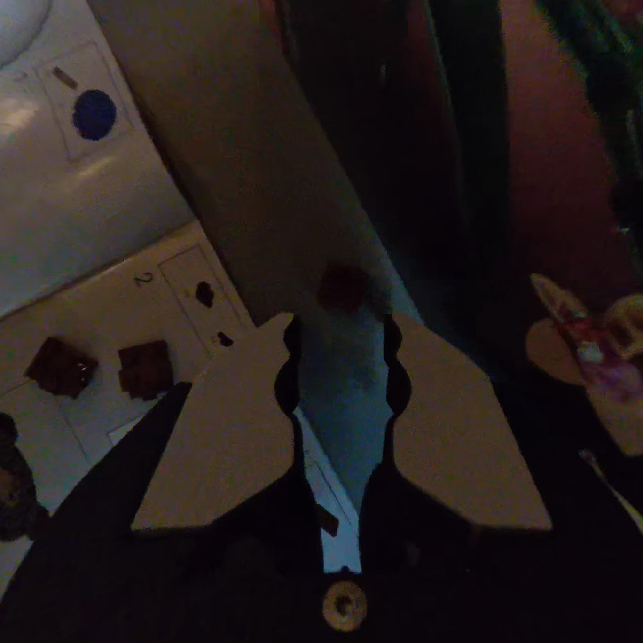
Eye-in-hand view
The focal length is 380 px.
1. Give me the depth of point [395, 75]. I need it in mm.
80
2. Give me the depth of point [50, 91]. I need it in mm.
168
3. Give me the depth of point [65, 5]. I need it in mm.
174
